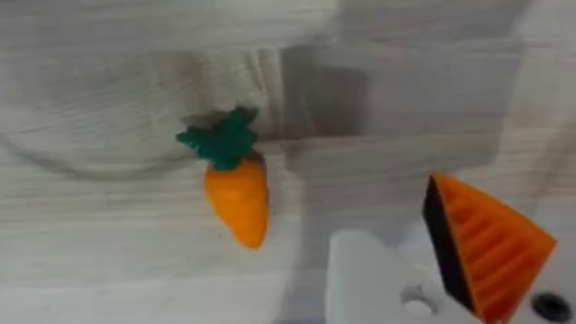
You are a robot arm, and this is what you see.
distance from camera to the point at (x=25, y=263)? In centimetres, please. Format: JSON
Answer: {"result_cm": 27.7}
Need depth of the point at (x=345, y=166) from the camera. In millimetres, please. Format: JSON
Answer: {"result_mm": 255}
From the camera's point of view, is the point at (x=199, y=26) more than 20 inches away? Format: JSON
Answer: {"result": false}
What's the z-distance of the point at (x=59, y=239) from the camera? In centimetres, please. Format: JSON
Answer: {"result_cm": 27.1}
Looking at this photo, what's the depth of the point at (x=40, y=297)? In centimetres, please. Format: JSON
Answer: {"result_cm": 28.8}
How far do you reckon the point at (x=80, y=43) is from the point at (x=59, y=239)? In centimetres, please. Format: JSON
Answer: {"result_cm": 11.0}
